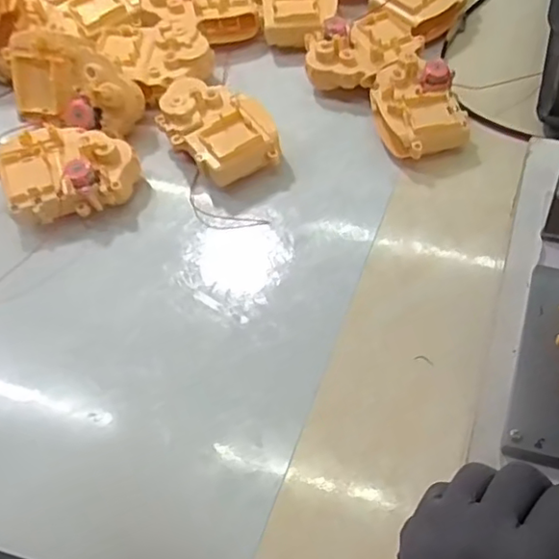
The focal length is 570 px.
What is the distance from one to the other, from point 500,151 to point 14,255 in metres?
0.389

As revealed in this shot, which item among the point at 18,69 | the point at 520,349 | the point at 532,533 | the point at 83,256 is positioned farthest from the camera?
the point at 18,69

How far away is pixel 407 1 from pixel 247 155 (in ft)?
0.726

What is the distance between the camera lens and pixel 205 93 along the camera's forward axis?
52.3cm

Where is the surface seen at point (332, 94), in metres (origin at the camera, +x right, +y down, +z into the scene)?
(0.056, -0.157, 0.553)

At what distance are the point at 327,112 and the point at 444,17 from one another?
147 mm

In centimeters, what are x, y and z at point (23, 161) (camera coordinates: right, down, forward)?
(-18.0, -7.8, 50.5)

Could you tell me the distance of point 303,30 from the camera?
0.565 metres

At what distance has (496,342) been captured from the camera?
1.045ft

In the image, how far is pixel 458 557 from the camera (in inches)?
8.20

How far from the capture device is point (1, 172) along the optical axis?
0.507m

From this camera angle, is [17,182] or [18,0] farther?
[18,0]

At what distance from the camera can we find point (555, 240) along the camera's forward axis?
13.20 inches

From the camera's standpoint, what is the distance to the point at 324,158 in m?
0.513

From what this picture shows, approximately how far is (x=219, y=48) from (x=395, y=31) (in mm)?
164

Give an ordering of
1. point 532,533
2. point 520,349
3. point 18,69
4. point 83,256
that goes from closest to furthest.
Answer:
point 532,533 < point 520,349 < point 83,256 < point 18,69

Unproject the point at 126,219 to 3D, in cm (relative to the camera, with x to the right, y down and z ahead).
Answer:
(-11.0, -3.9, 49.7)

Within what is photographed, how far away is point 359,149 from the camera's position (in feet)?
1.673

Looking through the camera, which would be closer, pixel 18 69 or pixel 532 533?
pixel 532 533

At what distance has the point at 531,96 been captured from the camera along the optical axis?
501 millimetres

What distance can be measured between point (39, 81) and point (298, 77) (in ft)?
0.684

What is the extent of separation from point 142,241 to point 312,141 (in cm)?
16.5

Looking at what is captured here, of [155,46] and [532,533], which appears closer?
[532,533]
